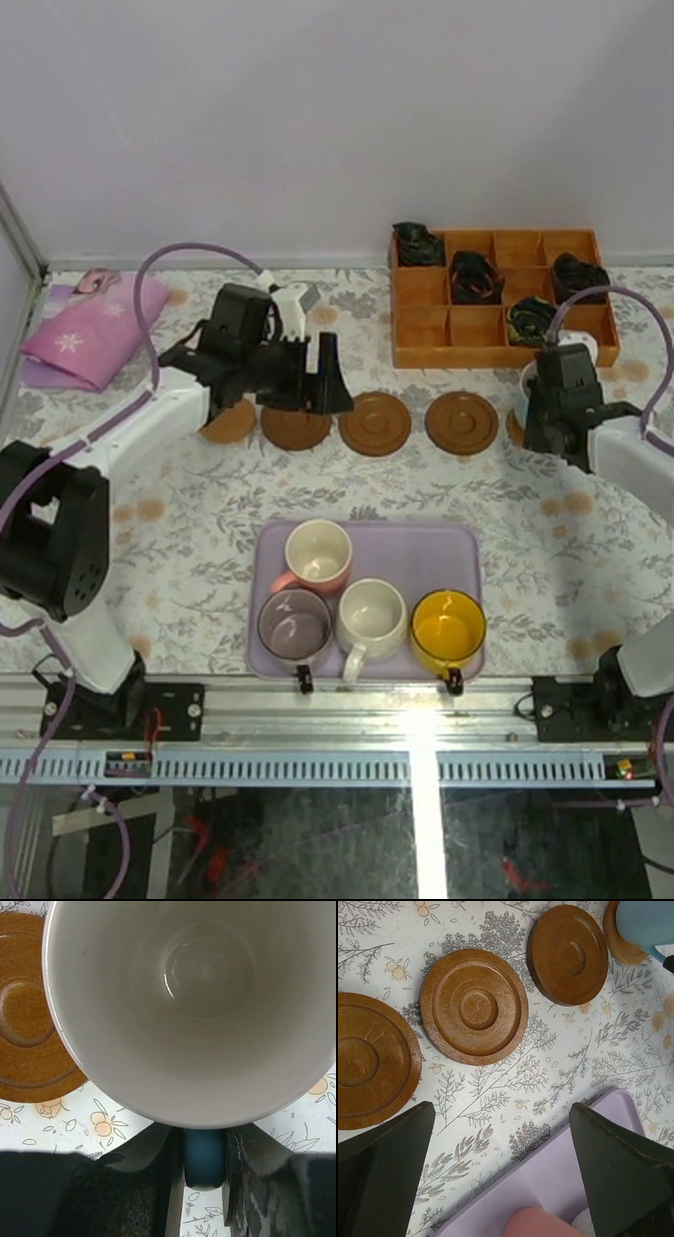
Q: Say whether the arm needs to shift left or right to align with the coaster at <4, 1005>.
A: left
